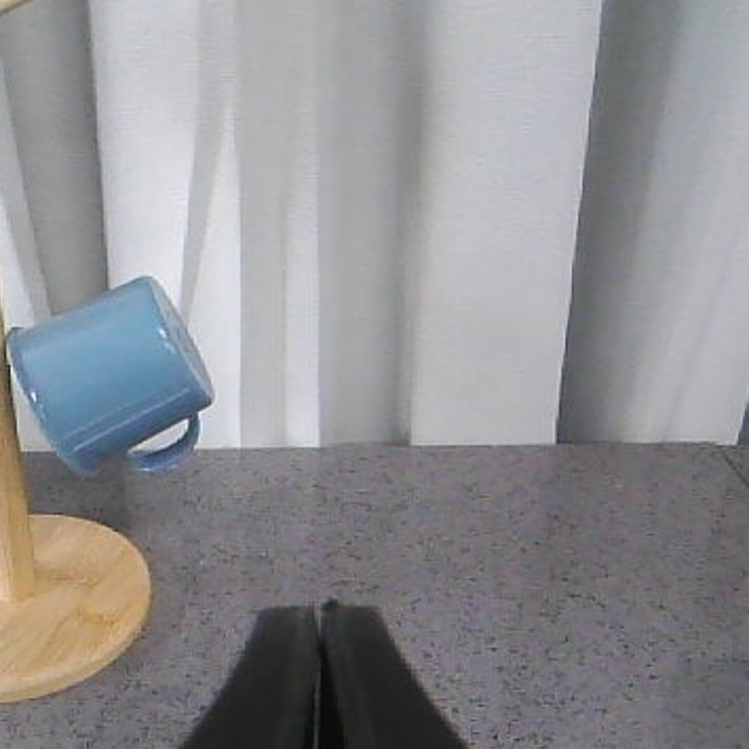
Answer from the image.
Could a parallel gripper set to 0.16 metres close around the cup at pixel (112, 372)? -> Yes.
depth of the cup at pixel (112, 372)
Report lengths in m. Leave out the unit. -> 0.444
